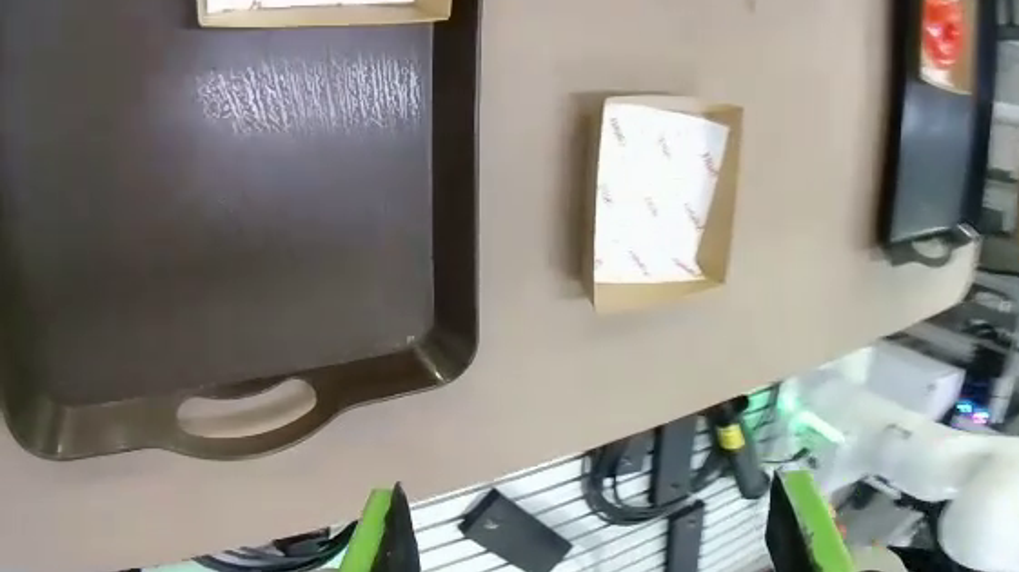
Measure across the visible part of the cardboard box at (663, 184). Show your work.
Real size ≈ 15.3 cm
Edge pixels: (657, 303), (668, 96)
Size in the image = √((668 − 657)² + (303 − 96)²) = 207 px
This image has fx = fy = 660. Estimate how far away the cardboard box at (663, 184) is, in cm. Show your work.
Depth = focal length × real size ÷ size in the image = 660 × 15.3 ÷ 207 = 48.8 cm
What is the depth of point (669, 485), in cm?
81.5
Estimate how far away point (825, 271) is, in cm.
64.0
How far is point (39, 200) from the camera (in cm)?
25.1
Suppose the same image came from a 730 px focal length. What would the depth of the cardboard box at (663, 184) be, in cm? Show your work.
Depth = focal length × real size ÷ size in the image = 730 × 15.3 ÷ 207 = 54.0 cm
